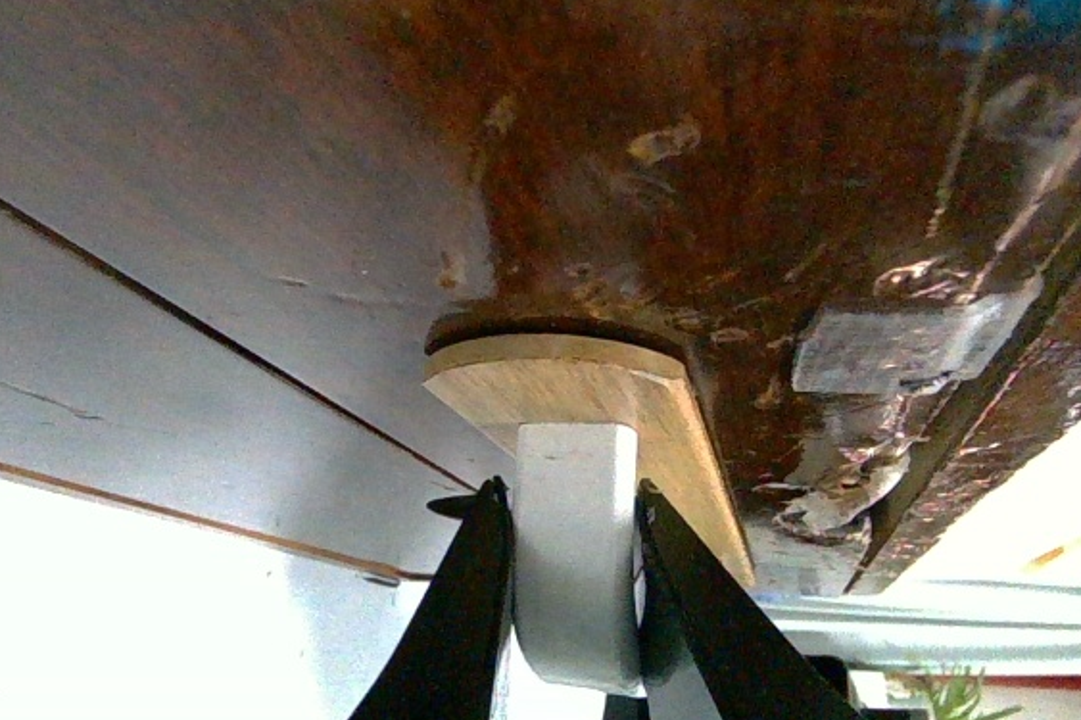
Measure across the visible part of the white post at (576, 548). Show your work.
Real size: about 3.0 cm
Opposite edges: (576, 423), (576, 686)
Apparent size = 686 - 423 = 263 px
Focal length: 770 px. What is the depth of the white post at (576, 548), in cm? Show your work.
Distance = focal length * real size / apparent size = 770 * 3.0 / 263 = 8.8 cm
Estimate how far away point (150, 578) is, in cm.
22.5
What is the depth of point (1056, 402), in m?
0.087
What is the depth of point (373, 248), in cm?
6.6
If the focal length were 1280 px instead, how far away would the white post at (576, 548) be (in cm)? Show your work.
Distance = focal length * real size / apparent size = 1280 * 3.0 / 263 = 14.6 cm
